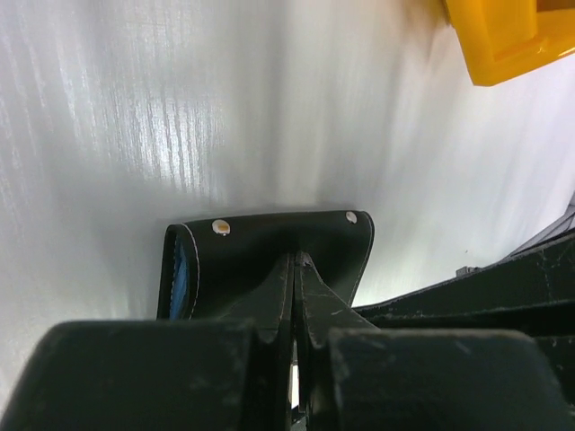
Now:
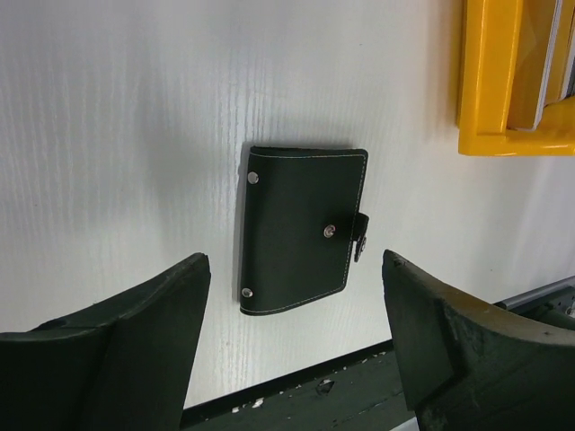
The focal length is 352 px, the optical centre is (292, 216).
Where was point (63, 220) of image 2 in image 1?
out of view
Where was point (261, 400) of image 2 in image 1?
out of view
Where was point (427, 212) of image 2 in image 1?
[404, 198]
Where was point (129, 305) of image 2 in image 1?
on the gripper
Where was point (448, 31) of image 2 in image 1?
out of view
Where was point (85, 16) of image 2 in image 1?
out of view
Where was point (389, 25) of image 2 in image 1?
out of view
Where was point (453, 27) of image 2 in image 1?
out of view
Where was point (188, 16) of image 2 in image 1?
out of view
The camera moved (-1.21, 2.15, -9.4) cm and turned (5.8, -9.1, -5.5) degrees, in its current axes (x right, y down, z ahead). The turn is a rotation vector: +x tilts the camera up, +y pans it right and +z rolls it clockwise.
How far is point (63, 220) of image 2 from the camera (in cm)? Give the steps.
Match in image 1: out of view, so can't triangulate
Depth ≈ 16.1 cm
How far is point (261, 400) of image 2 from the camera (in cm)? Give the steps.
Match in image 1: out of view, so can't triangulate
Depth ≈ 27.0 cm
